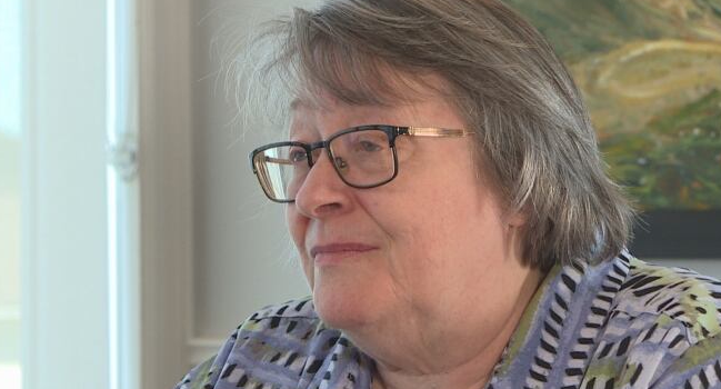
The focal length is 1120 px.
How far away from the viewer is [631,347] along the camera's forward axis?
1322 millimetres

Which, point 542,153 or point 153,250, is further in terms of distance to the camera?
point 153,250

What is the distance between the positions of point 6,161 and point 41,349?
40 centimetres

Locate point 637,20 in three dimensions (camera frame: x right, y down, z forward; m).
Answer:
(0.56, -0.35, 2.26)

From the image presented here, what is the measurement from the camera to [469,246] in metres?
1.39

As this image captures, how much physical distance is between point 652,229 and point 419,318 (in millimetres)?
1006

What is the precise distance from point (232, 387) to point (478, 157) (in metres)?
0.51

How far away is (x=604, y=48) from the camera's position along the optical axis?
2277mm

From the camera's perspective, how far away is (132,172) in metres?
2.43

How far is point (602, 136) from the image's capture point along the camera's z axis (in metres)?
2.29

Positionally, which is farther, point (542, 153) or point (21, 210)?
point (21, 210)

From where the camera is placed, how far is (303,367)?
161 cm

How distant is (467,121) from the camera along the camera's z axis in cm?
138

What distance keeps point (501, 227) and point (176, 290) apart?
129 centimetres

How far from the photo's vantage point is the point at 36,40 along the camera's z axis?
92.7 inches

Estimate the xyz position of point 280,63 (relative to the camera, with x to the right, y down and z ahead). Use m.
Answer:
(-0.11, -0.18, 1.53)

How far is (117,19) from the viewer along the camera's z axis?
2.43 meters

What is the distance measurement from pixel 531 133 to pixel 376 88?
206 mm

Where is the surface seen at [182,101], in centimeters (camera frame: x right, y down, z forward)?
(-40, -21, 255)

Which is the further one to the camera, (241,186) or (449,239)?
(241,186)

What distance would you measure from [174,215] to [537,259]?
1.26m
